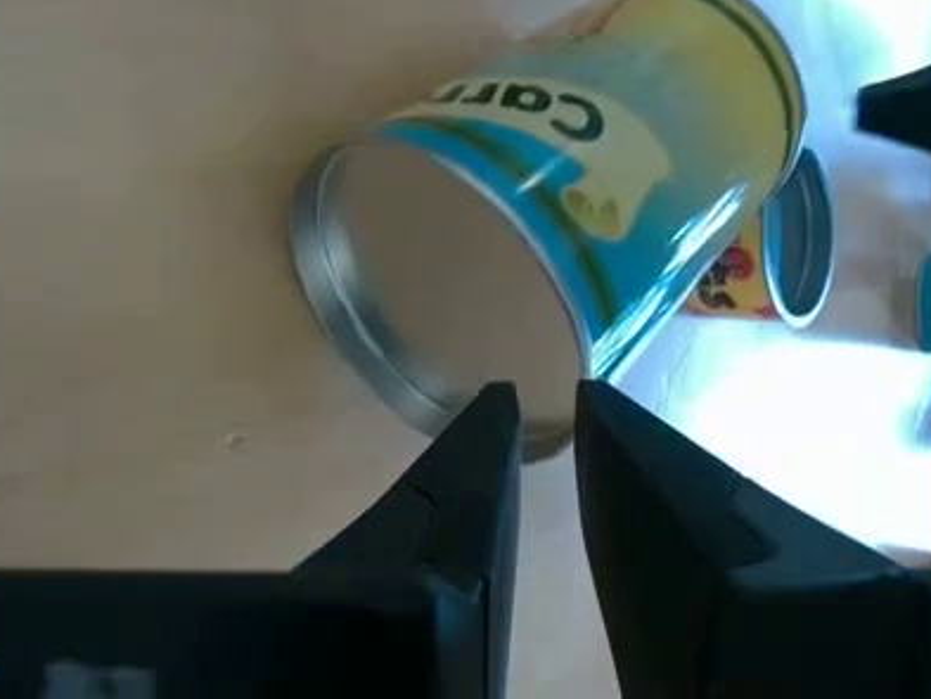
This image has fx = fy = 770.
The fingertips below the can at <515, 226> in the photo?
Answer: yes
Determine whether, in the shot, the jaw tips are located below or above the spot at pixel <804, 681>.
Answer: above
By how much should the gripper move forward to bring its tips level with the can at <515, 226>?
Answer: about 0.5 in
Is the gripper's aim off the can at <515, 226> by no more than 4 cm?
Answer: yes
